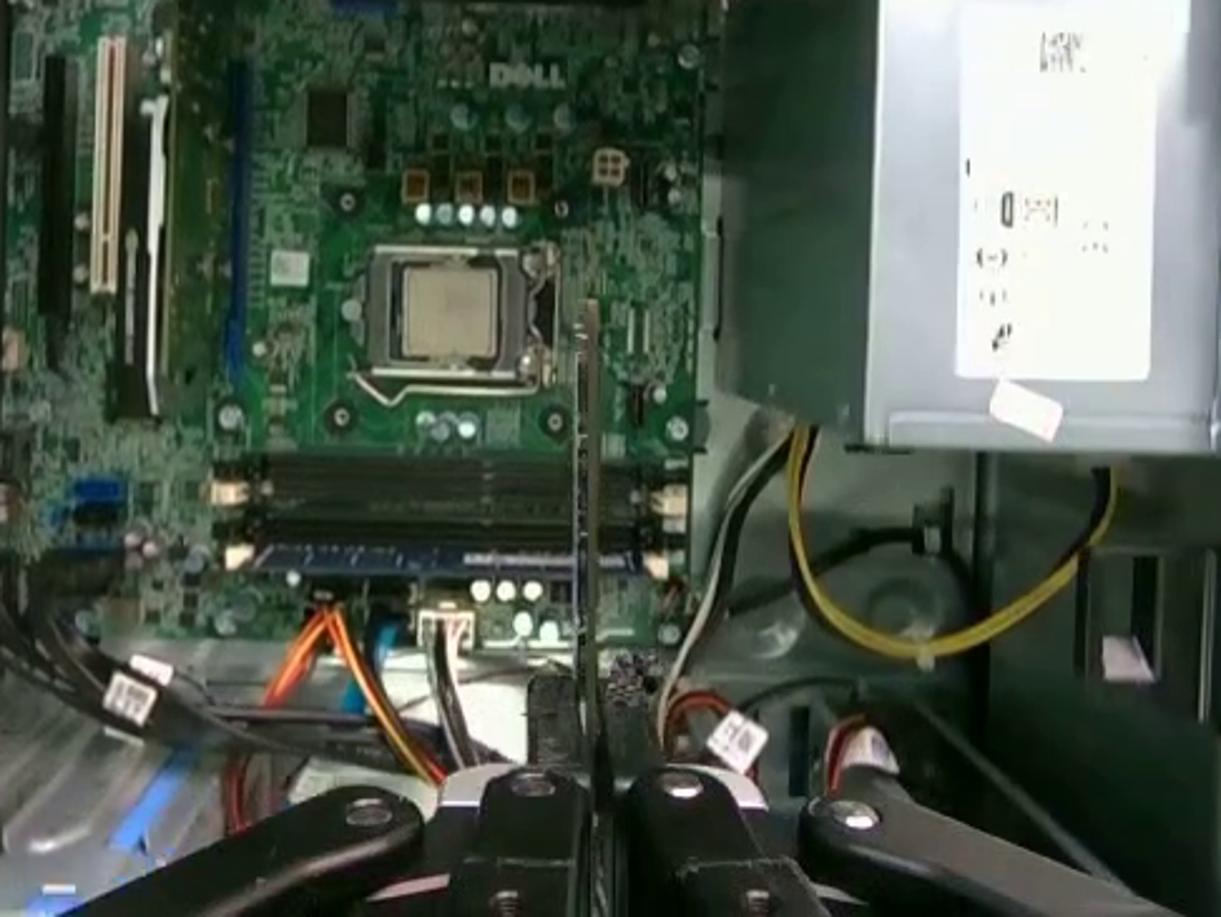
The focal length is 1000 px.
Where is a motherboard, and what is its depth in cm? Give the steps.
Pixel: (317, 224)
Endpoints: (5, 275), (696, 305)
Size in the image = sqrt((696 - 5)**2 + (305 - 275)**2) = 692 px
Physical size ~ 24.3 cm
Distance from the camera = focal length * physical size / size in the image = 1000 * 24.3 / 692 = 35.1 cm
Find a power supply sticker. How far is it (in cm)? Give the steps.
Pixel: (1061, 86)
Endpoints: (1054, 381), (1061, 14)
Size in the image = sqrt((1061 - 1054)**2 + (381 - 14)**2) = 367 px
Physical size ~ 7.9 cm
Distance from the camera = focal length * physical size / size in the image = 1000 * 7.9 / 367 = 21.5 cm
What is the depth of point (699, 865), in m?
0.094
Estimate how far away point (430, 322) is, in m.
0.347
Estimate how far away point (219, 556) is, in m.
0.350
